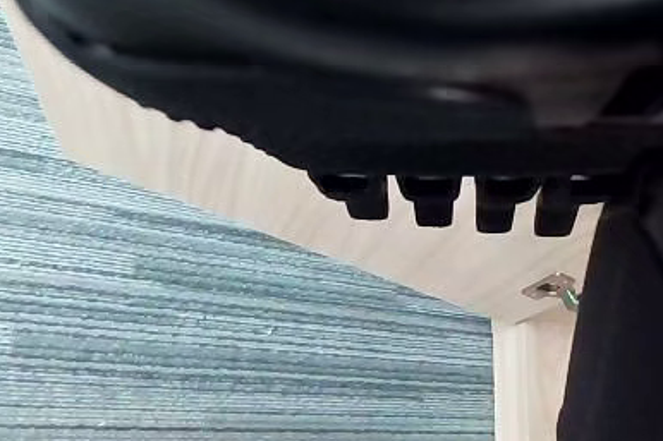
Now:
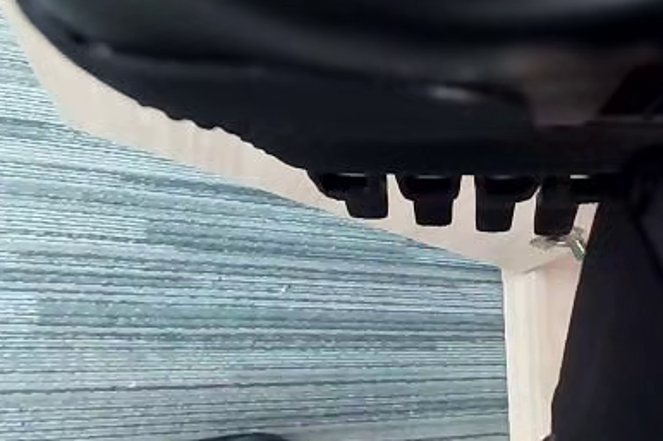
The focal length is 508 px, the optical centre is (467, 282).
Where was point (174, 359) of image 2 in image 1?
[148, 399]
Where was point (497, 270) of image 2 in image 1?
[487, 321]
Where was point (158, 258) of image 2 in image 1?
[144, 294]
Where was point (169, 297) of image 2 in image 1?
[150, 334]
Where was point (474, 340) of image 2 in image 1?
[462, 392]
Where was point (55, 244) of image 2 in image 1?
[39, 275]
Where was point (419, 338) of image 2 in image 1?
[406, 388]
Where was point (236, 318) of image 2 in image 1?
[217, 358]
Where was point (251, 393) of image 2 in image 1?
[226, 439]
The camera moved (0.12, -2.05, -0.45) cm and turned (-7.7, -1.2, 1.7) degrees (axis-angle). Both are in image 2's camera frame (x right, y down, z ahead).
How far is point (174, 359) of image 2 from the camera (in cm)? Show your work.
Match in image 1: (148, 399)
Lens distortion: small
Without the rotation = (148, 399) rotated by (7.7, 1.2, -1.7) degrees = (172, 337)
Shift in y = 337 − 359 = -22 px
Pixels from centre = 337 − 282 = 55 px
Depth = (focal length × move down − pixels from centre × move ahead) / shift = (508 × (-2.05) − 55 × (-0.45)) / (-22) = (-1041.4 − (-24.75)) / (-22) = -1016.65 / (-22) = 46.2 cm
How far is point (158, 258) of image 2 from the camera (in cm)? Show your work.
Match in image 1: (144, 294)
Lens distortion: small
Without the rotation = (144, 294) rotated by (7.7, 1.2, -1.7) degrees = (157, 235)
Shift in y = 235 − 258 = -23 px
Pixels from centre = 235 − 282 = -47 px
Depth = (focal length × move down − pixels from centre × move ahead) / shift = (508 × (-2.05) − (-47) × (-0.45)) / (-23) = (-1041.4 − 21.15) / (-23) = -1062.55 / (-23) = 46.2 cm
